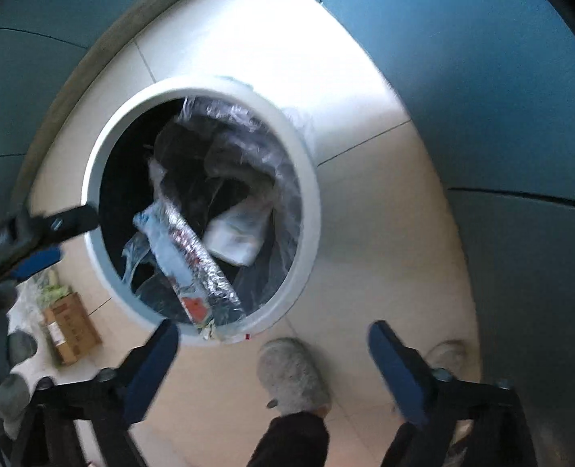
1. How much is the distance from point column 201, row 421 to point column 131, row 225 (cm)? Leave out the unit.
70.4
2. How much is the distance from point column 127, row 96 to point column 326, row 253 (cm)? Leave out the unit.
57.1
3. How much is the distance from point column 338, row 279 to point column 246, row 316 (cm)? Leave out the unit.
26.5
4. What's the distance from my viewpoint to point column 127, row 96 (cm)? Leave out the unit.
43.1
